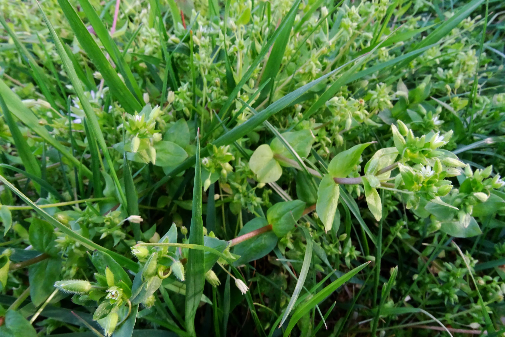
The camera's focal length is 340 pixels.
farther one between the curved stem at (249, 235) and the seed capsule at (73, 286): The curved stem
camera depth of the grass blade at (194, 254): 6.9 cm
